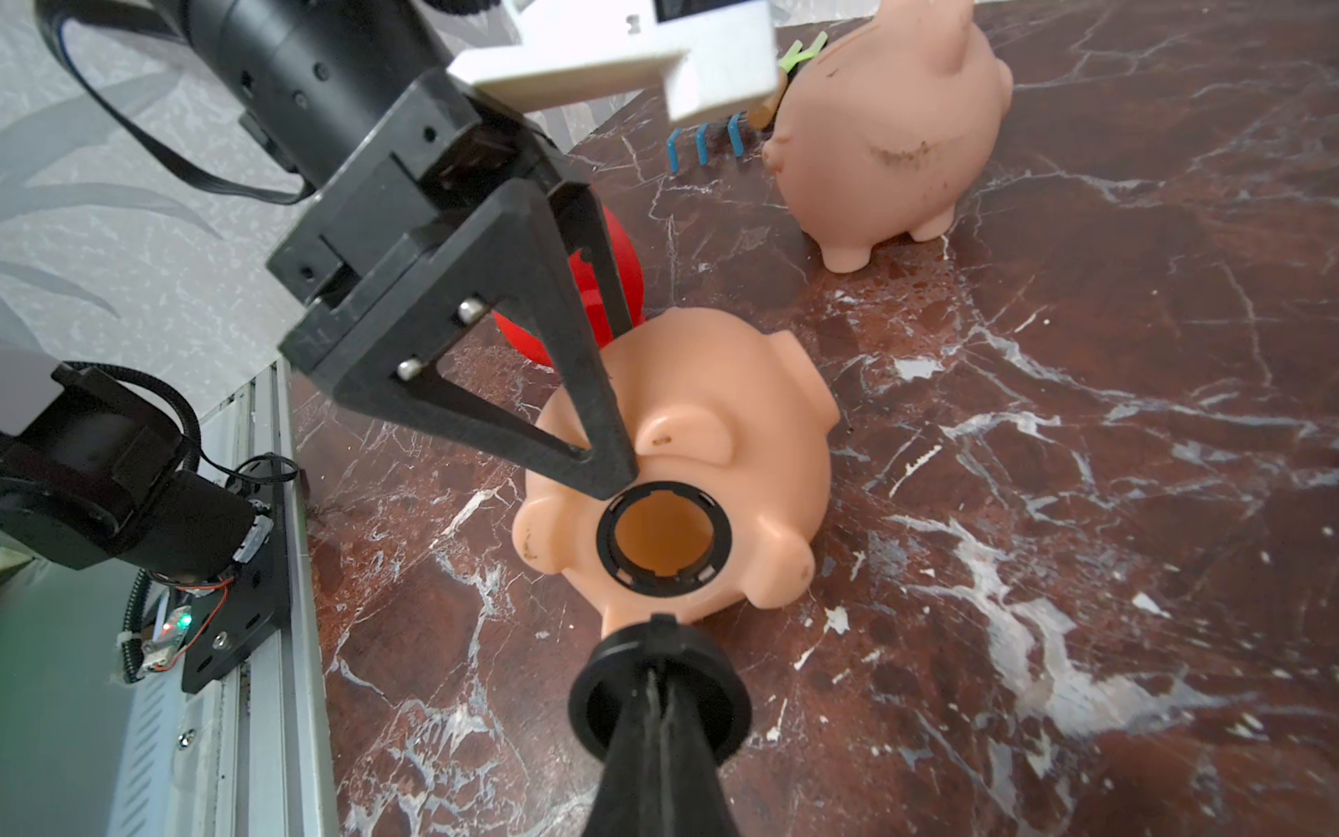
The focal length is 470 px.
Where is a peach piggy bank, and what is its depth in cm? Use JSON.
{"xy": [890, 114], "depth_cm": 22.7}
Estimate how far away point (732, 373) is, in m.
0.145
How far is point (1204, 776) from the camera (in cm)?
12.9
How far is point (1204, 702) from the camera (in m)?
0.136
